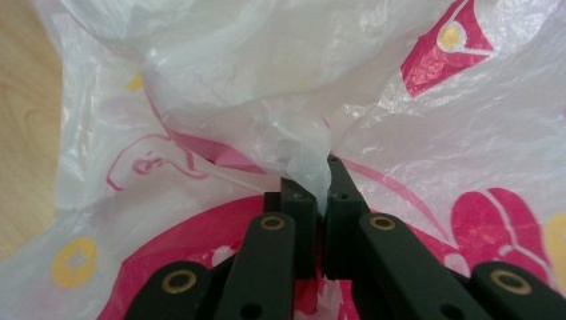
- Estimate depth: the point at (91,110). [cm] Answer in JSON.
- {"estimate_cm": 18.9}
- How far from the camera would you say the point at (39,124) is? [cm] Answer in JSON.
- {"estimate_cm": 18.9}
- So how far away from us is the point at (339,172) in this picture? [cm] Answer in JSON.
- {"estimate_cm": 9.5}
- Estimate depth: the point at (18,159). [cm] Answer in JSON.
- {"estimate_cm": 18.4}
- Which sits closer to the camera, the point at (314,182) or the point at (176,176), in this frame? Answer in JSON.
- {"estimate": "point at (314,182)"}
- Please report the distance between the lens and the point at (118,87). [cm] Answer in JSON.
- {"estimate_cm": 19.2}
